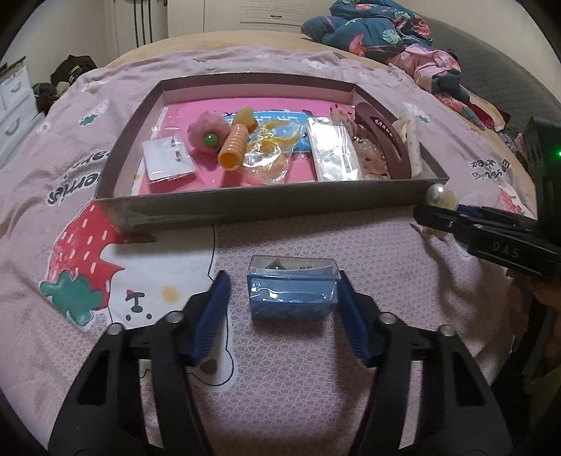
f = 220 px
Is the spot at pixel (161, 135) in excess of 0.3 m from the lens?
1: Yes
2: No
=> 2: No
Camera-to-spot at pixel (297, 285) range?
1: 0.053 m
2: 0.172 m
3: 0.095 m
=> 3: 0.095 m
How far is the spot at pixel (315, 149) from me, looking through this camera?
1: 0.179 m
2: 0.368 m
=> 1: 0.179 m
